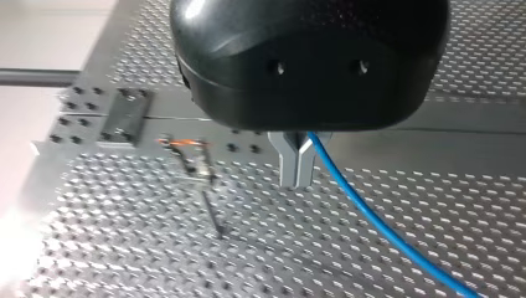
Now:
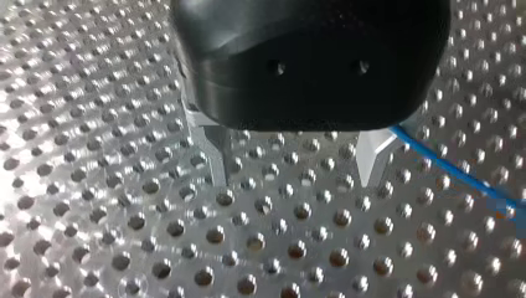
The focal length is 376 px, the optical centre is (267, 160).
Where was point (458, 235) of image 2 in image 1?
out of view
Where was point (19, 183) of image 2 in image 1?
out of view
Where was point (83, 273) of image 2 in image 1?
out of view
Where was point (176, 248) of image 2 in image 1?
out of view
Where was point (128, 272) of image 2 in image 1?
out of view
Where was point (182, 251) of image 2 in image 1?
out of view
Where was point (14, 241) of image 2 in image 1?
out of view
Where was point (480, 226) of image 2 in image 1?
out of view
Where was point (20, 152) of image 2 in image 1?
out of view
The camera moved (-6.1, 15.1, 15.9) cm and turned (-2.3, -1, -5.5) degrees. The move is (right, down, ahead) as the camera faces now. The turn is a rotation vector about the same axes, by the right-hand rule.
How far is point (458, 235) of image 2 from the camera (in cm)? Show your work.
Match in image 1: out of view, so can't triangulate
Depth: about 18.5 cm
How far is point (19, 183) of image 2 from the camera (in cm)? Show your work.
Match in image 1: out of view, so can't triangulate
Depth: about 20.2 cm
